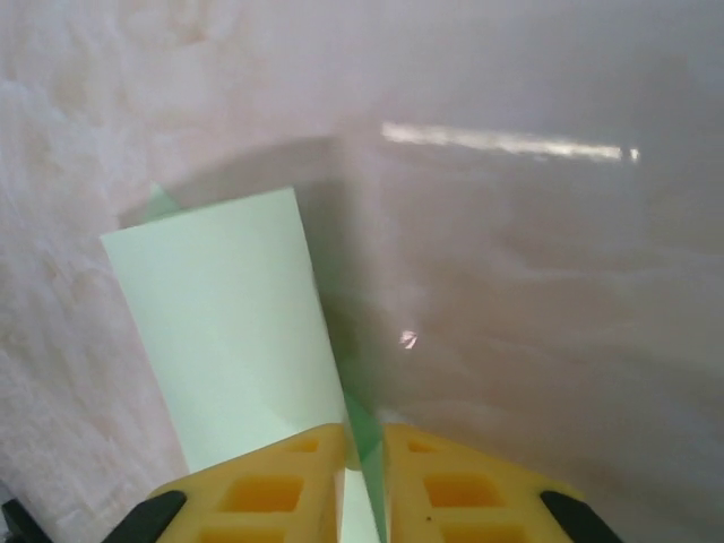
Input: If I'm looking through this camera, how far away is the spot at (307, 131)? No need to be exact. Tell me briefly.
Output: It's roughly 4 in from the lens.
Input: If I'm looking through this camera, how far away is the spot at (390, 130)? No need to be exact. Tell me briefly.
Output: It's roughly 3 in from the lens.
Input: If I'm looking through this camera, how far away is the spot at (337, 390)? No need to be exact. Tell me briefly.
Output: It's roughly 4 in from the lens.
